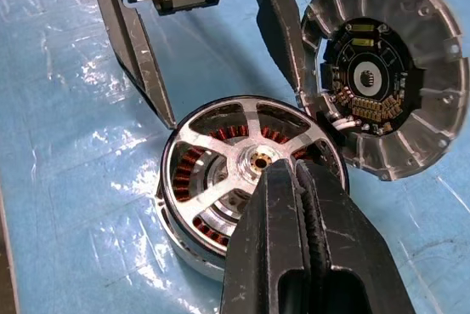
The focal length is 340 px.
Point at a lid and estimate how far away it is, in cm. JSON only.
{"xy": [389, 83], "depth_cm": 13.9}
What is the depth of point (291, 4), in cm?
16.5
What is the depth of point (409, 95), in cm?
13.3
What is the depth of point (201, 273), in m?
0.162
